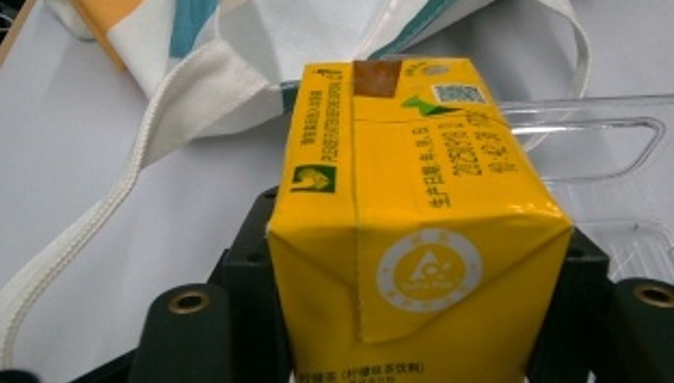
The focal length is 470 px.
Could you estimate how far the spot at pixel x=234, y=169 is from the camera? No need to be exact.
Roughly 231 mm from the viewpoint.
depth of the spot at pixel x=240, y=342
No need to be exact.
Maybe 76 mm.
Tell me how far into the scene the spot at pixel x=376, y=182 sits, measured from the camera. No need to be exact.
It's roughly 66 mm from the lens.
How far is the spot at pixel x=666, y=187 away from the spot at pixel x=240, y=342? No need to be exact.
Estimated: 223 mm.
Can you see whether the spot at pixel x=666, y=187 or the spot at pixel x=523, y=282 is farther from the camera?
It would be the spot at pixel x=666, y=187.
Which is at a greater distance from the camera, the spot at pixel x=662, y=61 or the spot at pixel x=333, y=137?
The farther one is the spot at pixel x=662, y=61.
